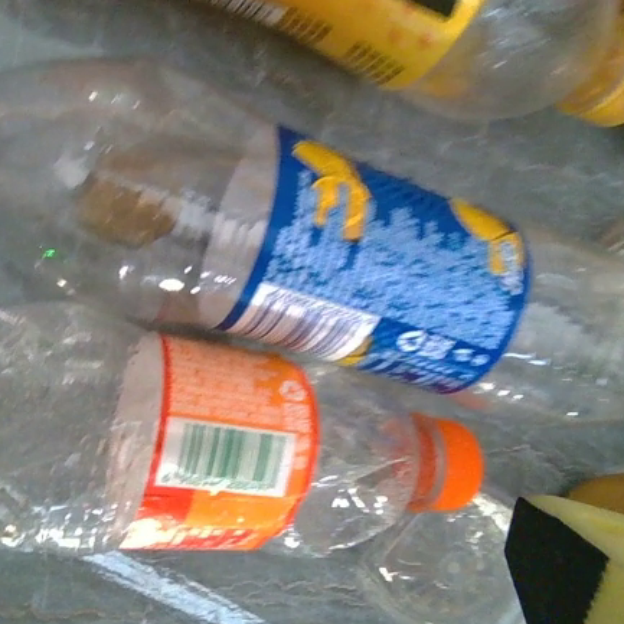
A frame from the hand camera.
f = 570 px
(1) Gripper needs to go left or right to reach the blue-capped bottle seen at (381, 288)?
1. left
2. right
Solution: 2
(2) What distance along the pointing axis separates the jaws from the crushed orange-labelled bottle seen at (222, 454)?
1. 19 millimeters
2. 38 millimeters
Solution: 2
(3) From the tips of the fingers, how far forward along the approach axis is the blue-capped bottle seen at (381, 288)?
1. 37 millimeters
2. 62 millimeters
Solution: 2
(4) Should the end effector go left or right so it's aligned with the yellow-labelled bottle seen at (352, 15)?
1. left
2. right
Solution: 2
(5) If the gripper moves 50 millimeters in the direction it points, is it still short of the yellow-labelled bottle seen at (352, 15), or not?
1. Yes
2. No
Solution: 1
